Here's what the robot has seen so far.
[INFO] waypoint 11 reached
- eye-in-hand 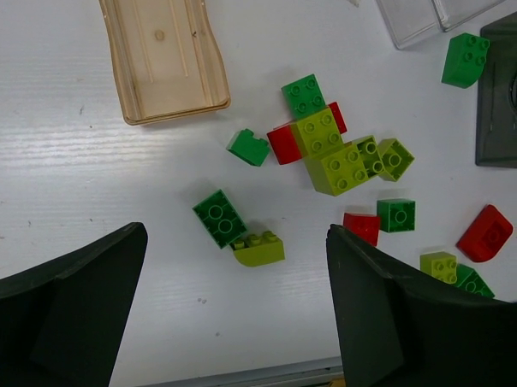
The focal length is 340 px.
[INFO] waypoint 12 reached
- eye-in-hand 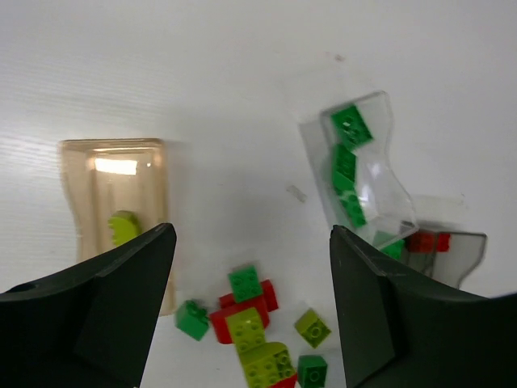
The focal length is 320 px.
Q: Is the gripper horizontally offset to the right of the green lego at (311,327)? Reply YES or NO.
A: NO
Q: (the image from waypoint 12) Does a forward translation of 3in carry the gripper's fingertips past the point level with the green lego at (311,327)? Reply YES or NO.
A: YES
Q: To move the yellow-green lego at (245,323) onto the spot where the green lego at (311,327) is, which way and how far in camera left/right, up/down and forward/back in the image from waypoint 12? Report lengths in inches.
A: 3.1in right; 1.4in down; 3.0in forward
